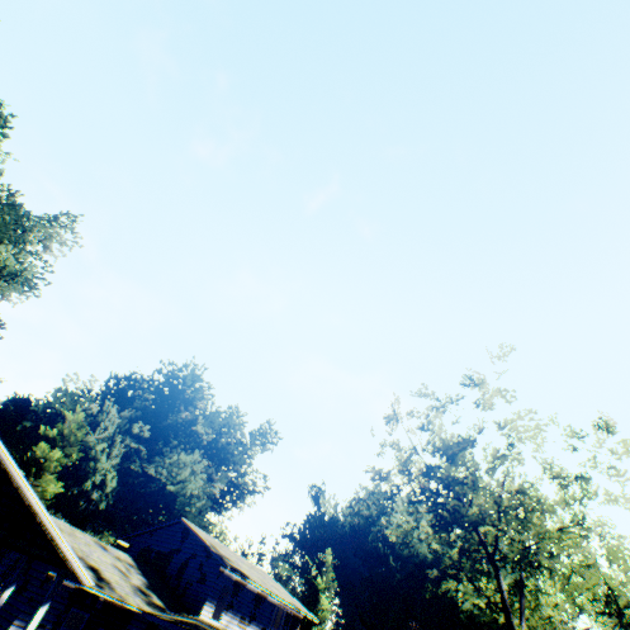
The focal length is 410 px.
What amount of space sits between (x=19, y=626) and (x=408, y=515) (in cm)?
7475

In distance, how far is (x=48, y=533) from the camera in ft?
38.5

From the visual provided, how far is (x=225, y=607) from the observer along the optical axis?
83.5 ft

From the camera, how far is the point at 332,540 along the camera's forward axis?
73892 mm

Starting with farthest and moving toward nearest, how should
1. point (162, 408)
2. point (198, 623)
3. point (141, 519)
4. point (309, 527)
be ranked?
point (309, 527) → point (162, 408) → point (141, 519) → point (198, 623)

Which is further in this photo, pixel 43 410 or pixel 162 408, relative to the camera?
pixel 162 408

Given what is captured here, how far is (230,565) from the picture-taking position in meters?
24.7

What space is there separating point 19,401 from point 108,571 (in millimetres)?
29689

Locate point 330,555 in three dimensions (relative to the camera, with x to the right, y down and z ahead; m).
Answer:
(2.16, 33.71, 56.29)

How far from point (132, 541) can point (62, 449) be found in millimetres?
10071

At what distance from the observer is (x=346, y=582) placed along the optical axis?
68.0 metres

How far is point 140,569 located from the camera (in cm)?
2514

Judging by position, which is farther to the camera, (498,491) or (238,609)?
(238,609)

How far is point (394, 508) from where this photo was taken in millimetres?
72823

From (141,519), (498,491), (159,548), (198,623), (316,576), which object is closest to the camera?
(198,623)

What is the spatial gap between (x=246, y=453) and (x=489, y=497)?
35388 millimetres

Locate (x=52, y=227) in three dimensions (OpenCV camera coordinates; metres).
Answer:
(-27.57, -9.09, 42.70)

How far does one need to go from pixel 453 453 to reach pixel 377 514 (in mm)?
54846

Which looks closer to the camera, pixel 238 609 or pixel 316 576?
pixel 238 609

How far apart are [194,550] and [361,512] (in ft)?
182

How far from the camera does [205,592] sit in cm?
2484

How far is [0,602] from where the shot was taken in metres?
12.8

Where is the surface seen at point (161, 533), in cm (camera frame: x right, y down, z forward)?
(-1150, 1645, 3034)
